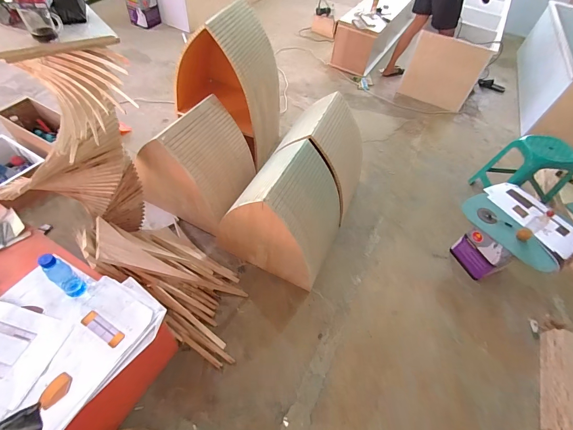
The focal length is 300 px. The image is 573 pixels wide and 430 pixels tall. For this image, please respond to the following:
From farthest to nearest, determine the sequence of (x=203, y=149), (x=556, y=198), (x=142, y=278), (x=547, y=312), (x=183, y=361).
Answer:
(x=556, y=198)
(x=547, y=312)
(x=203, y=149)
(x=183, y=361)
(x=142, y=278)

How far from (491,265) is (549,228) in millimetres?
345

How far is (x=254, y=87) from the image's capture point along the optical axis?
1694mm

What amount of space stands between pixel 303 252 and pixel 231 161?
26.48 inches

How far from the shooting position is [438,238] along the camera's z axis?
6.143 feet

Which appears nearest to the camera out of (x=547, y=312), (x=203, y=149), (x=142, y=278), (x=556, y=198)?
(x=142, y=278)

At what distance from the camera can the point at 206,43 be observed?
4.954 ft

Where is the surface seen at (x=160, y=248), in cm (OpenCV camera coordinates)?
(-59.7, 15.9, 142.9)

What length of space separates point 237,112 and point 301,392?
1531mm

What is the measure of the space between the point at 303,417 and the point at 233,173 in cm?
123.4

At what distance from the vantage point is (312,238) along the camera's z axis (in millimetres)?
1462

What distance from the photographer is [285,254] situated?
143.3 cm

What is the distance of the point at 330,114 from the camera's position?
1.573m

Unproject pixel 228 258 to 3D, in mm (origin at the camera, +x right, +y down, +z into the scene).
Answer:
(-326, 243, 1684)

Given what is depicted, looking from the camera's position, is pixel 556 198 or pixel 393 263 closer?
pixel 393 263

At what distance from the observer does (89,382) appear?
898mm

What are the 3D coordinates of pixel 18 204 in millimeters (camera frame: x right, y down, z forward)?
(-1505, -57, 1688)

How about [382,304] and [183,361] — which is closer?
[183,361]

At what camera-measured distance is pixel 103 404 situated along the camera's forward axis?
1073 mm

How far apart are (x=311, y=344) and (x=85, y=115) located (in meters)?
1.312

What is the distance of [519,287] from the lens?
166.7 cm

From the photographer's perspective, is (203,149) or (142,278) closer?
(142,278)

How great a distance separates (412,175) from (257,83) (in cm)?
123.0
